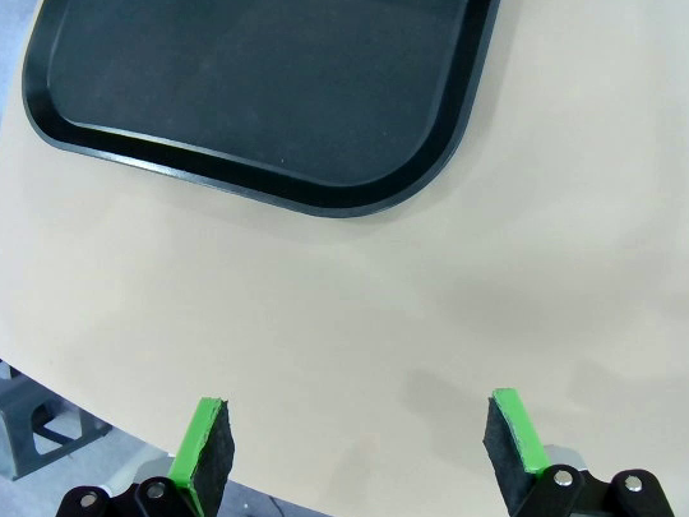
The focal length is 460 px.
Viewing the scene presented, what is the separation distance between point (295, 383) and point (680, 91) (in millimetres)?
256

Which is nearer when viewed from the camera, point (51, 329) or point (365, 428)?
point (365, 428)

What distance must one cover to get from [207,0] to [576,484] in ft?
0.853

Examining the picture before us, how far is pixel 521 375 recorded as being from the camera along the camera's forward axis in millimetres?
213

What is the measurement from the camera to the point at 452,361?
218 mm

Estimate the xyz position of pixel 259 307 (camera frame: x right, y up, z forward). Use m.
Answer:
(-0.043, -0.024, 0.230)

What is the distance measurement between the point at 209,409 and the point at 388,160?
5.38 inches

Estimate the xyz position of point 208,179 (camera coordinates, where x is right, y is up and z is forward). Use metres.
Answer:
(-0.064, 0.038, 0.210)

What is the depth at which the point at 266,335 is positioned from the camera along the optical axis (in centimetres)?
23.1

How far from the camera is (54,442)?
1.179 meters

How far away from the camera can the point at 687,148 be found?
7.36 inches

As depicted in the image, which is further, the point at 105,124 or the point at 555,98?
the point at 105,124

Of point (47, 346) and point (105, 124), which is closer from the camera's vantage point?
point (105, 124)

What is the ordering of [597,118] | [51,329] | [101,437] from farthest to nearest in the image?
[101,437] > [51,329] > [597,118]

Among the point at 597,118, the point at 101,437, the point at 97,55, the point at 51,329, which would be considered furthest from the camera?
the point at 101,437

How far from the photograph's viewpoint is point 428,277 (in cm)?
21.5

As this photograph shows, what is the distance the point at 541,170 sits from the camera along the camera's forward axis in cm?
20.1

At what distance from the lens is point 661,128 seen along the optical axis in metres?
0.188

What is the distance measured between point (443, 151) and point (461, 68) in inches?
1.67

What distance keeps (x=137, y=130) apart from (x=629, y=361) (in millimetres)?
287

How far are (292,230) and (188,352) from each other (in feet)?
0.296

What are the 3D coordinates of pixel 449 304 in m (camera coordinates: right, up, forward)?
(0.050, -0.022, 0.215)

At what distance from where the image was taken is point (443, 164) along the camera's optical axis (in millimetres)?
194
